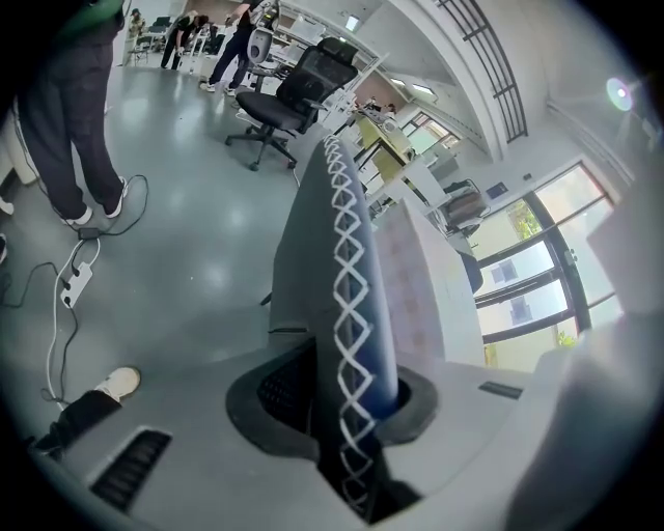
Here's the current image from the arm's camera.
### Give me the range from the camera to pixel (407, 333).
12.4 in

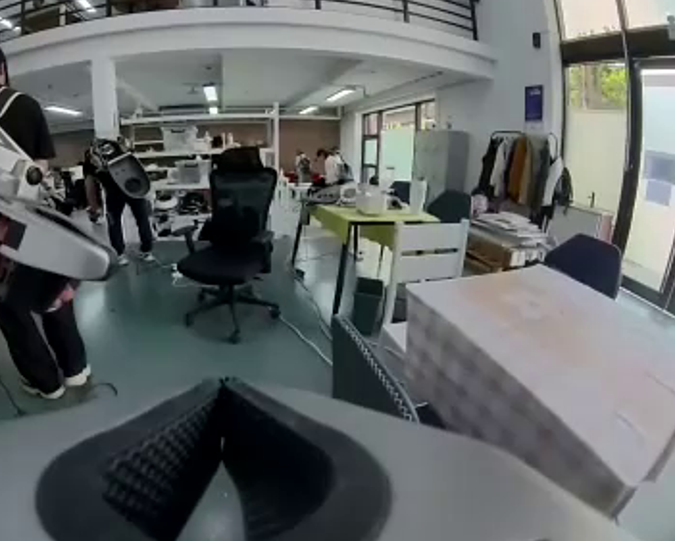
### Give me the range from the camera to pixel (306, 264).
120.4 in

